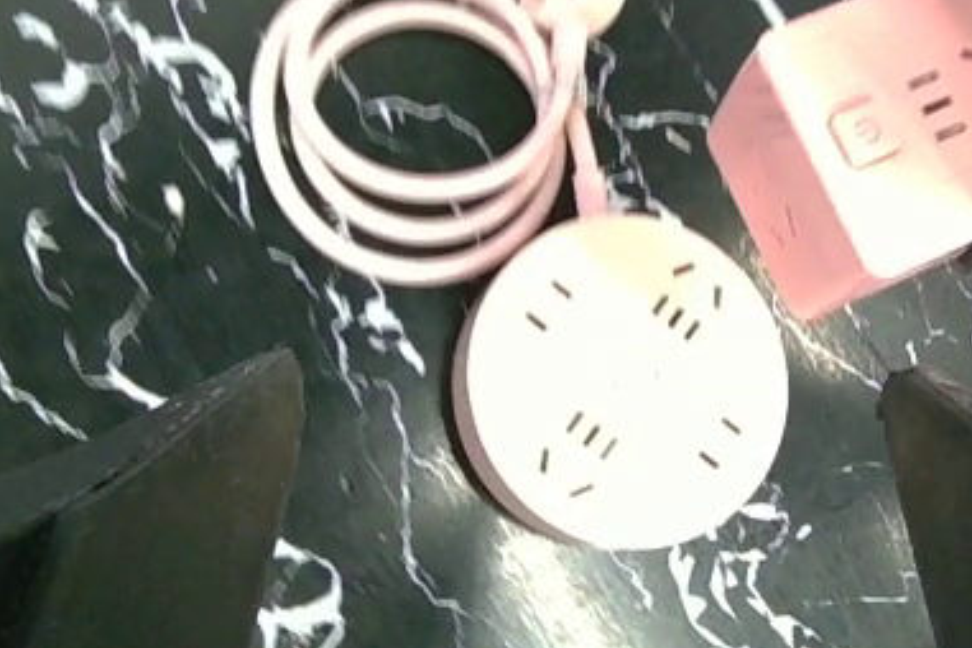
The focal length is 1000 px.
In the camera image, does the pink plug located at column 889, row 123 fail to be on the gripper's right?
no

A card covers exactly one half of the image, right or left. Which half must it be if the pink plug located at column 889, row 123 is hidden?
right

